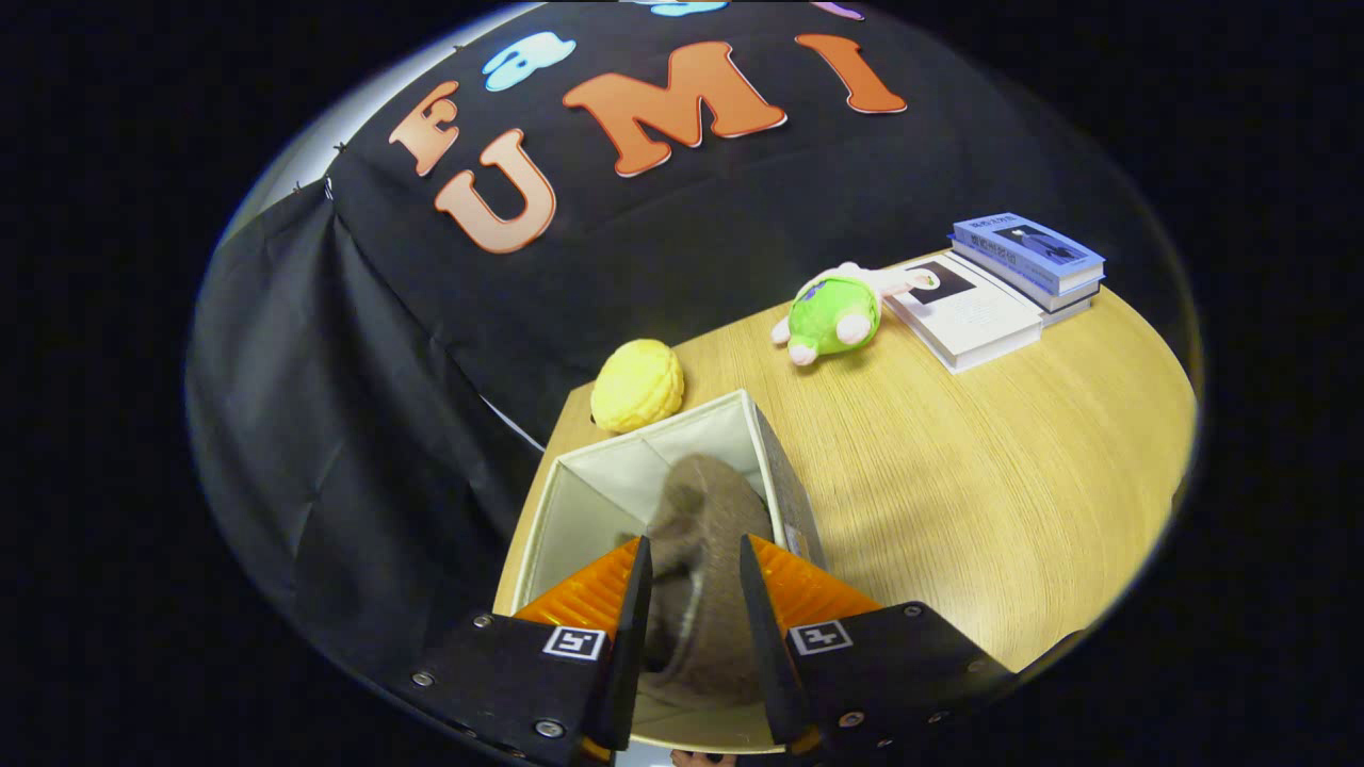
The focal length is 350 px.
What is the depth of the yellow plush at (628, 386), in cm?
54.2
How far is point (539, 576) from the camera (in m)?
0.22
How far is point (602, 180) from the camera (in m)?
0.54
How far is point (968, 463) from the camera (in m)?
0.26
